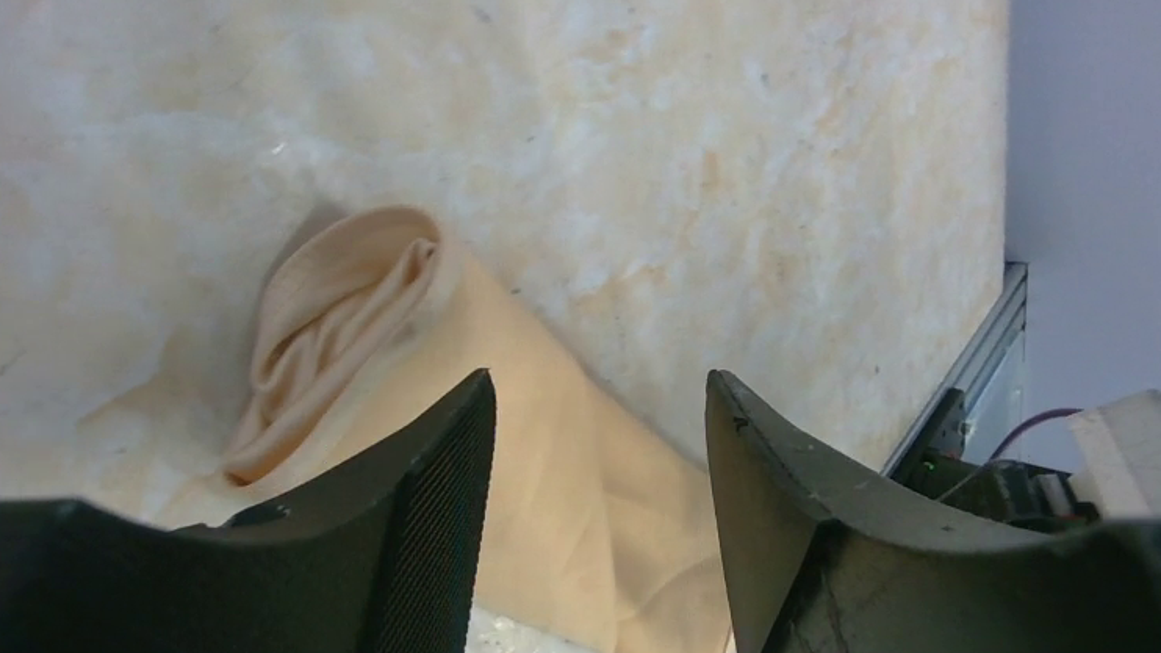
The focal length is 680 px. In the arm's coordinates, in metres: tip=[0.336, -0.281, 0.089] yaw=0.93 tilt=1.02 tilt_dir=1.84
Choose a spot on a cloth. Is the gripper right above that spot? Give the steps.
Cloth: pixel (388, 315)
Where the gripper would land: (460, 352)
Gap right in the image ≈ -0.023 m
Gap up in the image ≈ 0.013 m
Image right, in the arm's axes = (cos(yaw), sin(yaw)) = (cos(0.93), sin(0.93)) = (0.598, 0.802)
Image up, in the arm's axes = (-sin(yaw), cos(yaw)) = (-0.802, 0.598)
Move = gap right · image right + gap up · image up = -0.023 · (0.598, 0.802) + 0.013 · (-0.802, 0.598) = (-0.024, -0.011) m
New position = tip + move = (0.336, -0.281) + (-0.024, -0.011) = (0.312, -0.292) m
Distance to move = √((-0.024)² + (-0.011)²) = 0.026 m
Lined up (within 0.02 m)? 0.026 ≥ 0.02, so no
